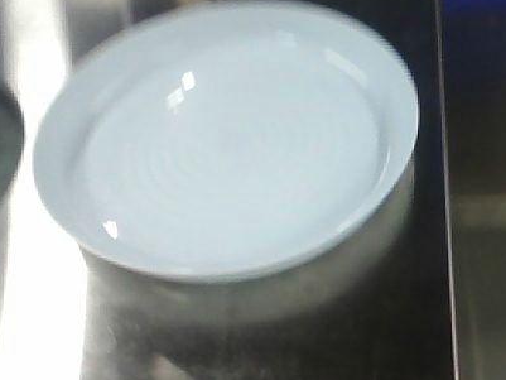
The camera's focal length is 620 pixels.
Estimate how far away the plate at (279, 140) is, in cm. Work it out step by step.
Real span: about 18.3 cm
Edge pixels: (37, 140), (414, 140)
Span in the image = 414 - 37 = 377 px
Depth = focal length * real span / span in the image = 620 * 18.3 / 377 = 30.1 cm
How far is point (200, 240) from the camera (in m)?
0.292
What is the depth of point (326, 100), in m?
0.336
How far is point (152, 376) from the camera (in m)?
0.257
